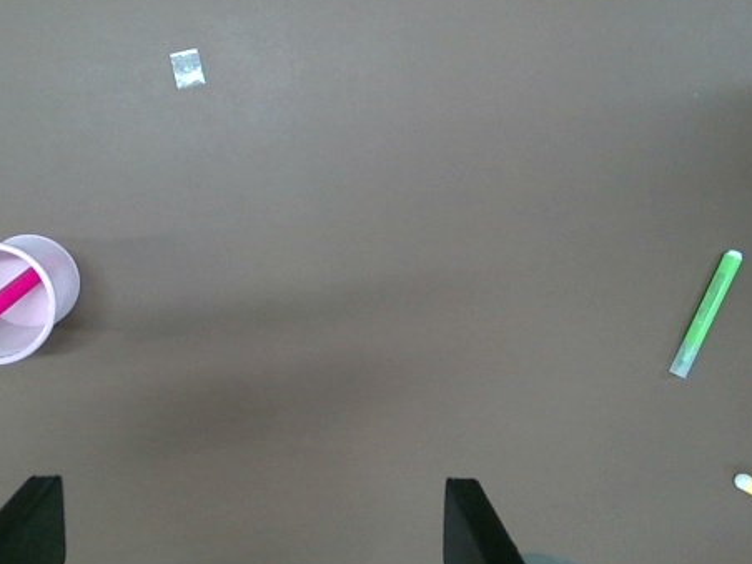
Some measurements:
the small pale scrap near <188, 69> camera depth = 54.1 cm
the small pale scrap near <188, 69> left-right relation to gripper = Left
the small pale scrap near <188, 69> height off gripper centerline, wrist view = 17.9 cm up
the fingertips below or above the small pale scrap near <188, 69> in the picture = Below
